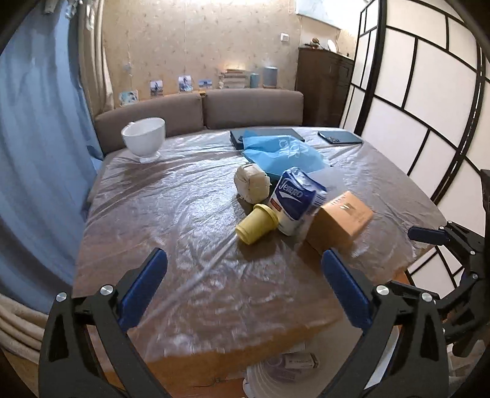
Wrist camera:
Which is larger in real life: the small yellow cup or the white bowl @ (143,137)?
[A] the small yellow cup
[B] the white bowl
B
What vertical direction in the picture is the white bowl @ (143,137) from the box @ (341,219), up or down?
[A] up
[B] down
A
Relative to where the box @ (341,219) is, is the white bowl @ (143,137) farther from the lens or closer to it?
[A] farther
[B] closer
A
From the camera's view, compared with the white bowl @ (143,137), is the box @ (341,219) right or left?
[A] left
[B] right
B
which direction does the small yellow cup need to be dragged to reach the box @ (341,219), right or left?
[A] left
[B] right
B
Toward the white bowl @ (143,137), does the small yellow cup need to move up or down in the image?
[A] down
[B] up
B
